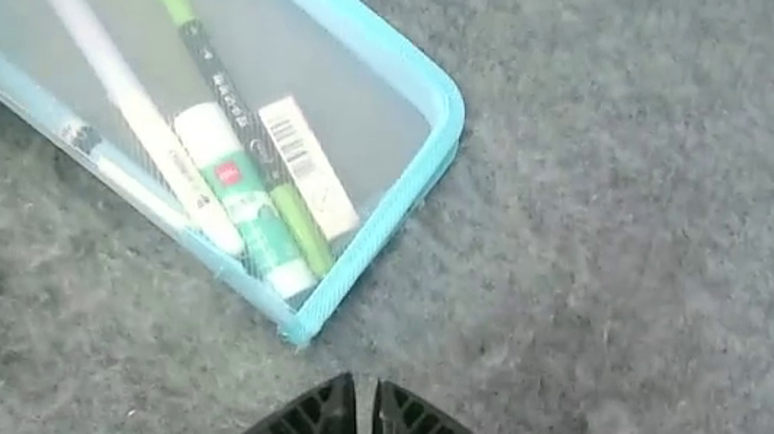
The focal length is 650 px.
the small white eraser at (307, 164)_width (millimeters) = 17
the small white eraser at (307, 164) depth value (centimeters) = 28
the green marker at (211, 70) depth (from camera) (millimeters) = 273
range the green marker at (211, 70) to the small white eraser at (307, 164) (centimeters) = 5
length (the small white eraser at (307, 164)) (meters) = 0.06
